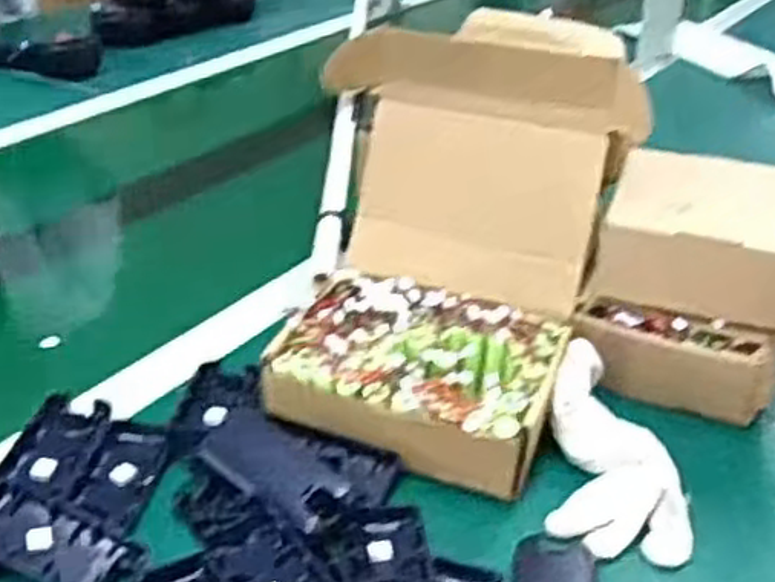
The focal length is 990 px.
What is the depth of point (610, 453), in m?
0.56
